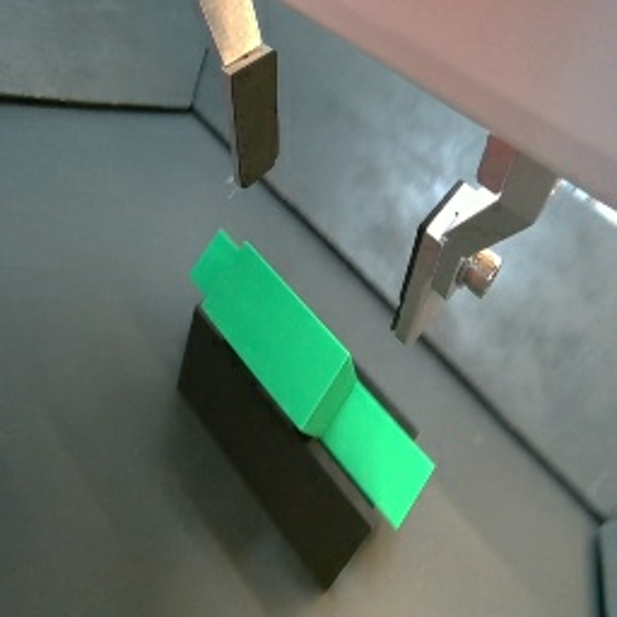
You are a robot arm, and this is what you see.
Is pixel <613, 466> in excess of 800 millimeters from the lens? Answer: no
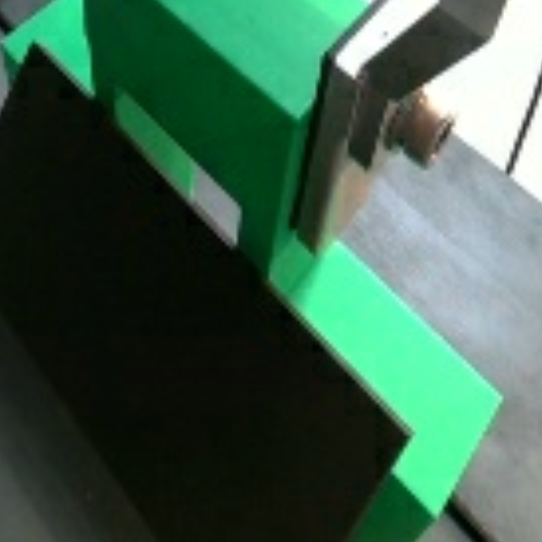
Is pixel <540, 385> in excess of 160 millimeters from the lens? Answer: yes
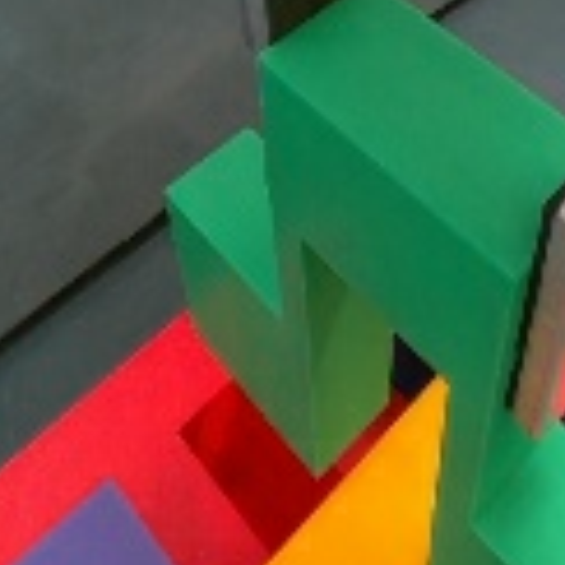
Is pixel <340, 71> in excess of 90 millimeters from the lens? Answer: yes
